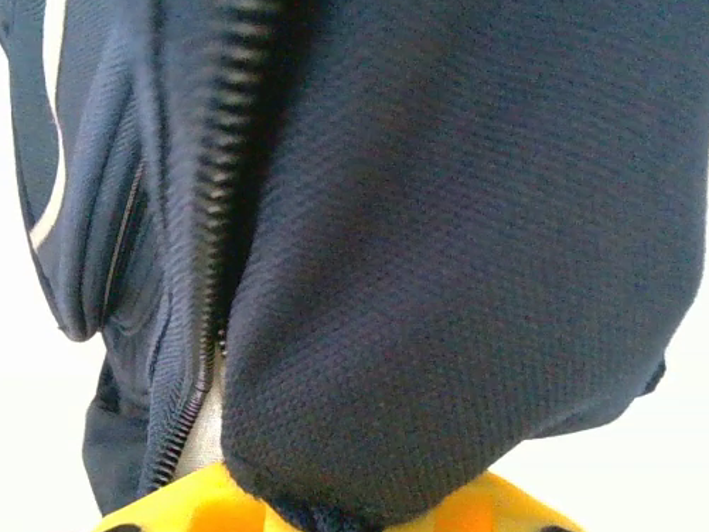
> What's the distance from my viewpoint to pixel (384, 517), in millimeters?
Around 65 millimeters
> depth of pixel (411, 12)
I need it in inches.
Around 2 inches
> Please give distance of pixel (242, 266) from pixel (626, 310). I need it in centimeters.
Around 4 centimeters
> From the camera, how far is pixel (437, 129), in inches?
Around 2 inches
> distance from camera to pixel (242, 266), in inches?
Around 3 inches
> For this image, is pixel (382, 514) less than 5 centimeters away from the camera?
Nope
